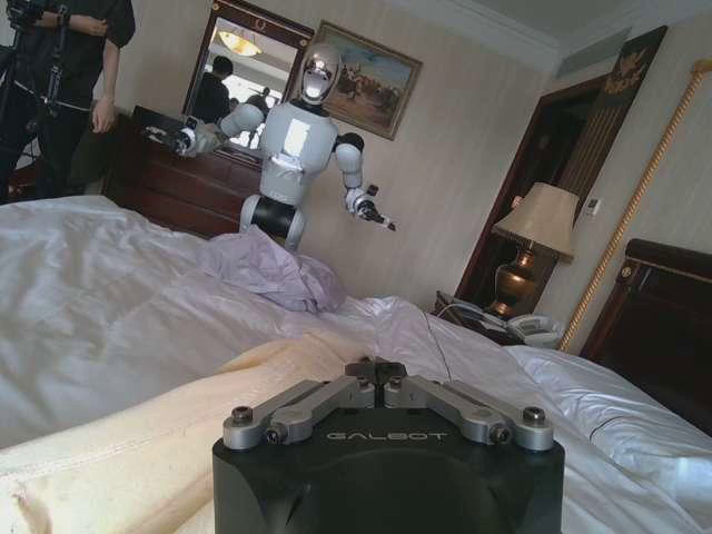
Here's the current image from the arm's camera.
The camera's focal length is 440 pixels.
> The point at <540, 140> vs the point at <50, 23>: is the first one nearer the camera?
no
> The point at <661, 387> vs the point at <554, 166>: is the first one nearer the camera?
yes
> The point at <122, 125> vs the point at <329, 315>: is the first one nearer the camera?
no
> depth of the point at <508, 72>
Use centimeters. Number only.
332
